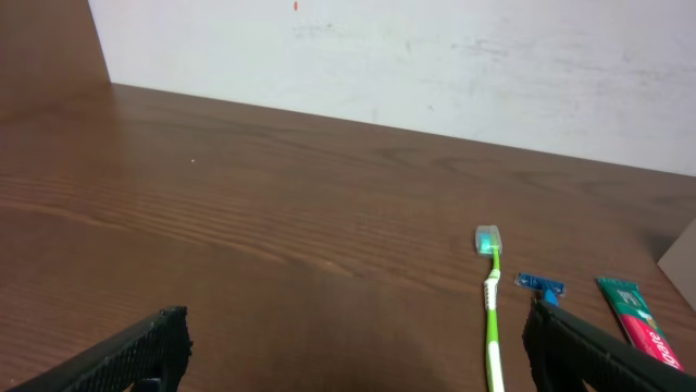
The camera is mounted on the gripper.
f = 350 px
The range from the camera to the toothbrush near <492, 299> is 0.299 meters.
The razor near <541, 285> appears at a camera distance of 0.322 meters.
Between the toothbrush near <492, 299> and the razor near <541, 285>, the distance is 0.060 meters.
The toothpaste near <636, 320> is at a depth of 0.285 meters.
